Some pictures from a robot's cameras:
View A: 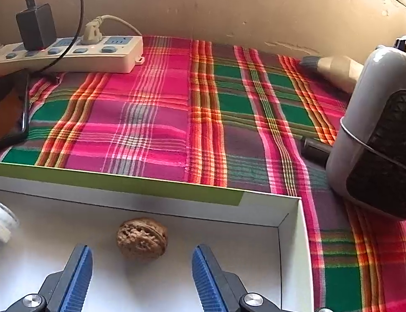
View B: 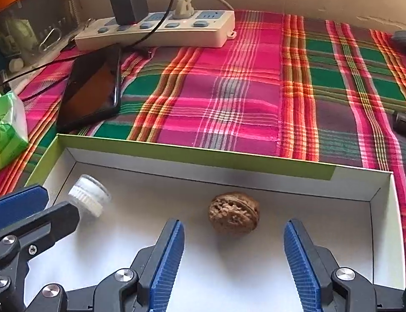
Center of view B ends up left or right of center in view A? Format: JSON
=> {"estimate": "left"}
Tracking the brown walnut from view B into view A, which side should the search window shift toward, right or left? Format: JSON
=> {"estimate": "left"}
